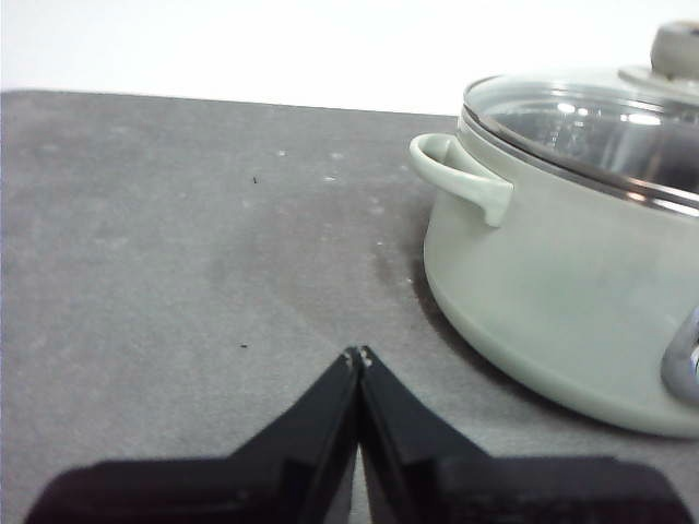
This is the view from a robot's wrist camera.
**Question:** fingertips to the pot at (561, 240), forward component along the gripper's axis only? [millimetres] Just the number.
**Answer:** 104

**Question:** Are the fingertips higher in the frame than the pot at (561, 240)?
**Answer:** no

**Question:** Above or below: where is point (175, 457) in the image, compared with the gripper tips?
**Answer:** below

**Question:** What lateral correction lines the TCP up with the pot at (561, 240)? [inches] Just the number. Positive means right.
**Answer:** +3.7

